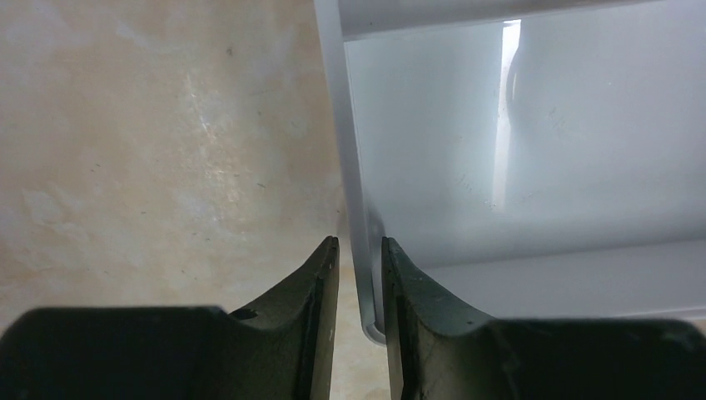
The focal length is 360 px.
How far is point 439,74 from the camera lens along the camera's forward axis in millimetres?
128

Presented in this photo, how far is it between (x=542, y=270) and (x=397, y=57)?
0.370ft

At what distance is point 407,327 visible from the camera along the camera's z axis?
3.36 inches

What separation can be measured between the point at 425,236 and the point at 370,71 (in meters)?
0.074

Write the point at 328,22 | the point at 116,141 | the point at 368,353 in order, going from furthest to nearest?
the point at 368,353
the point at 116,141
the point at 328,22

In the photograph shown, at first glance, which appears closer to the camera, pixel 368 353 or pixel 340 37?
pixel 340 37

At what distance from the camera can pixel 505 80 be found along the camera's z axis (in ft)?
0.420

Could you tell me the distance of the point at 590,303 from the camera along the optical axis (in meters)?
0.152

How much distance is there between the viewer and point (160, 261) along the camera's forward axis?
0.166m

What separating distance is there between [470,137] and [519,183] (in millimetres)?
30

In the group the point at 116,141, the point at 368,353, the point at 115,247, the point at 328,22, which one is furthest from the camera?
the point at 368,353

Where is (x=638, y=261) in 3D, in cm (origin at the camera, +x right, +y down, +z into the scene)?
(12.5, 2.7, 15.9)

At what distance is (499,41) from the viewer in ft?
0.401

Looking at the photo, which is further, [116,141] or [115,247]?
[115,247]

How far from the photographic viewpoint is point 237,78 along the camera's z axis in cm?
13.0

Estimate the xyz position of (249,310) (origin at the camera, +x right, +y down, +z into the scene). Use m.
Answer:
(-0.023, 0.024, 0.077)

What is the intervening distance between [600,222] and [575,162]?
3.4 centimetres

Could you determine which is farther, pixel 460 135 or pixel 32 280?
pixel 32 280

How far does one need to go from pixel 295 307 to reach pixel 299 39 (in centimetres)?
9.1

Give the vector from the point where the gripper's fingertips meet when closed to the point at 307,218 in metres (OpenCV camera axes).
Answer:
(-0.022, -0.011, 0.007)

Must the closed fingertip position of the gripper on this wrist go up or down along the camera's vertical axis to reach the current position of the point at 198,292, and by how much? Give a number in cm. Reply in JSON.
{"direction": "down", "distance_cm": 2.5}

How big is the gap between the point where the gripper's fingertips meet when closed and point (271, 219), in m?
0.040

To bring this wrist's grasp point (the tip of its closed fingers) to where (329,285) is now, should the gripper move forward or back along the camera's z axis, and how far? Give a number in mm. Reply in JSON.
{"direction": "back", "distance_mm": 31}

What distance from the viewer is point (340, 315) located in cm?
18.1

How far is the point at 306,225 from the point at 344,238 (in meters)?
0.018

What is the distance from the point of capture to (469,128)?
0.137m

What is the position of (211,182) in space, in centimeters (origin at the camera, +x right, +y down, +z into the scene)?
(-6.1, -0.7, 14.8)
